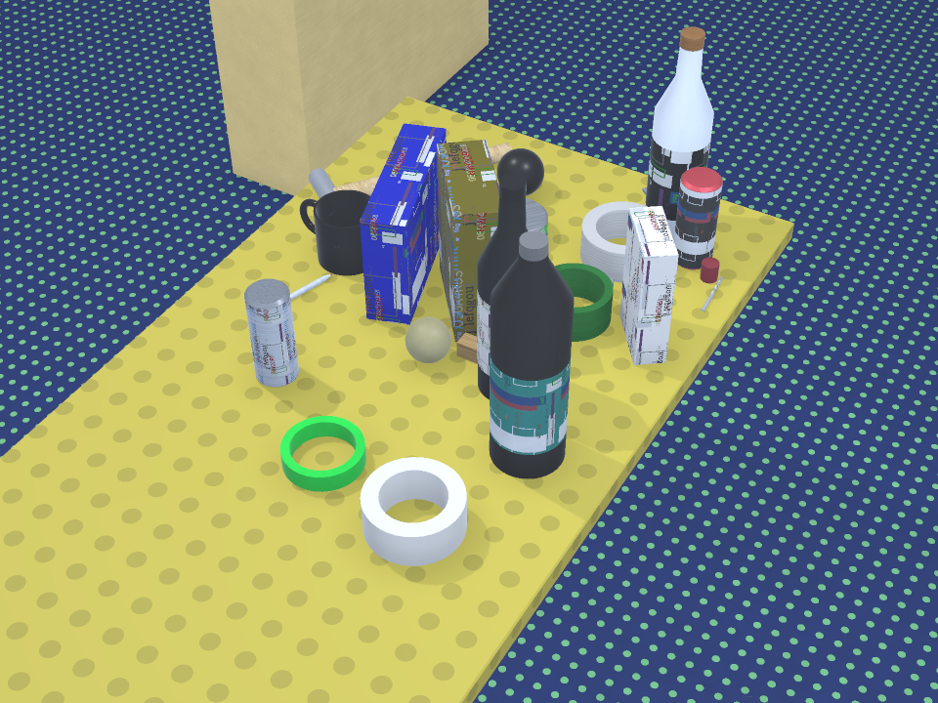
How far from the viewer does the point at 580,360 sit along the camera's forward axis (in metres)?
1.797

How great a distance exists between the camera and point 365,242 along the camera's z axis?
1770 millimetres

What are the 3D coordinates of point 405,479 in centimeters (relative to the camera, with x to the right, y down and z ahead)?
(-7.1, 14.2, 160.8)

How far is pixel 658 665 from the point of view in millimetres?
2215

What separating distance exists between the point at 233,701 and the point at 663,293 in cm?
67.9

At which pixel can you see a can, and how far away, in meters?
(697, 216), 1.860 meters

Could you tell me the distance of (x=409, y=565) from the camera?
156.3 centimetres

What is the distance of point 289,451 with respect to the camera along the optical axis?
5.447 ft

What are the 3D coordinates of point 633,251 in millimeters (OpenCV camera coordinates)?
(196, -119, 1735)

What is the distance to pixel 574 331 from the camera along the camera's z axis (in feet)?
5.943

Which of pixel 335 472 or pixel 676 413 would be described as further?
pixel 676 413

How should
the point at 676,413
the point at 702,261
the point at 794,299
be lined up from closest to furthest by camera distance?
the point at 702,261 → the point at 676,413 → the point at 794,299

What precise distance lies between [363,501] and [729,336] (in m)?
1.351

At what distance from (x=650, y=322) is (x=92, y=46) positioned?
7.334 feet

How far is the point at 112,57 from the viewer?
350.1 centimetres

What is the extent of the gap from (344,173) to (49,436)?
608 mm

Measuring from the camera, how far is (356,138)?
3.130 m

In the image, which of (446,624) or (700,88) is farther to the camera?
(700,88)
